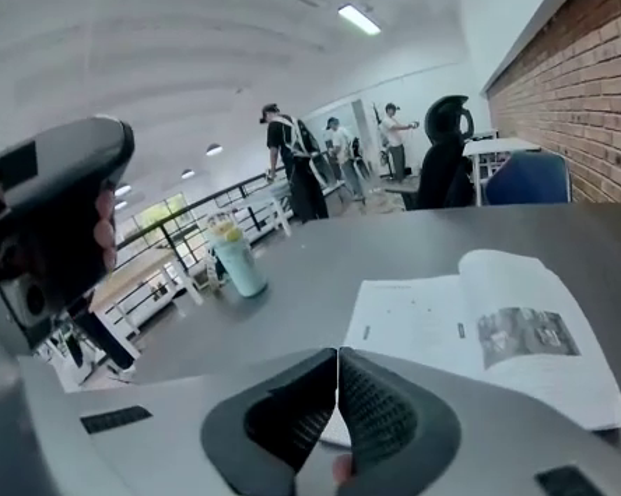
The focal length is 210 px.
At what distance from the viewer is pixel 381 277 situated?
0.416 metres

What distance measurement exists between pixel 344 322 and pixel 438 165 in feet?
2.412

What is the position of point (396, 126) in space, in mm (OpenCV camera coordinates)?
(1835, -2702, 4039)

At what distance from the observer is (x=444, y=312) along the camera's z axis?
27.0 cm

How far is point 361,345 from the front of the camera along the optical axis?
27.8 centimetres

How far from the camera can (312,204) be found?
2769mm

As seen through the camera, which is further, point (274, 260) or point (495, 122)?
point (495, 122)

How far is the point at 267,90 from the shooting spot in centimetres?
559.5

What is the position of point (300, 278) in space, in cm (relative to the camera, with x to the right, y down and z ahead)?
(-2.7, 7.8, 53.7)

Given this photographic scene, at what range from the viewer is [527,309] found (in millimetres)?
207

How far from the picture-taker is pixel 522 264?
27.3 cm

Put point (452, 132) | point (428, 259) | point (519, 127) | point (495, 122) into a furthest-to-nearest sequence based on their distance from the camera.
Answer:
point (495, 122) → point (519, 127) → point (452, 132) → point (428, 259)

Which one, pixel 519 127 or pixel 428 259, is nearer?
pixel 428 259

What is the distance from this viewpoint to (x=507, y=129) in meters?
1.849

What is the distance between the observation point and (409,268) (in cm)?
40.3

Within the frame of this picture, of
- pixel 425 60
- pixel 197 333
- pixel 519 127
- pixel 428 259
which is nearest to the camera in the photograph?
pixel 428 259

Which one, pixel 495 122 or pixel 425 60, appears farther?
pixel 425 60

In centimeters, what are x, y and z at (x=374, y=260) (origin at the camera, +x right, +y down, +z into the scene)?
(14.9, 3.0, 48.2)

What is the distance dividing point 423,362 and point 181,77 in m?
5.627

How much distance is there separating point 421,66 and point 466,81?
101.1cm

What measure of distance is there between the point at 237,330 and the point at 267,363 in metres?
0.144

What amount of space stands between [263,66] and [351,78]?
7.287ft

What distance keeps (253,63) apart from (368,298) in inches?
234.89
